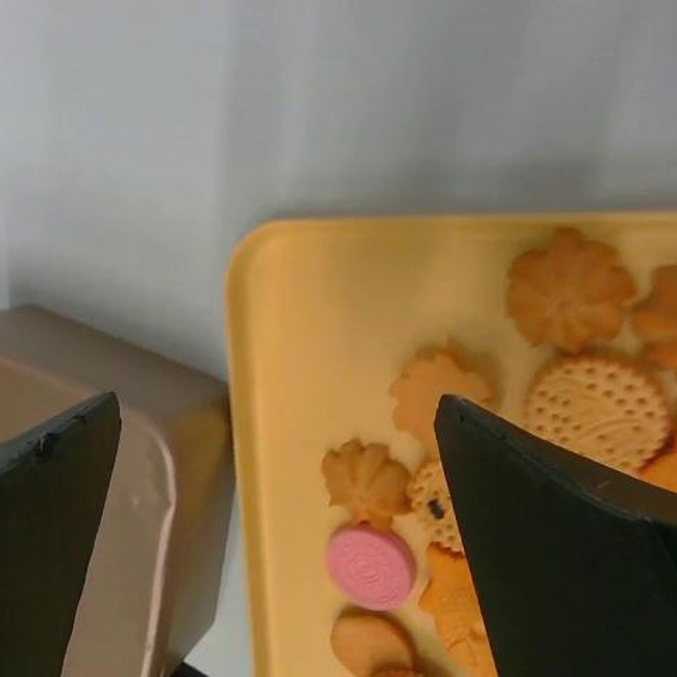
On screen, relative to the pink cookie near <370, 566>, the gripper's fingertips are higher.
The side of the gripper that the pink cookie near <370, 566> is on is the right.
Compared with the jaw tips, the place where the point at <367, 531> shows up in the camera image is lower.
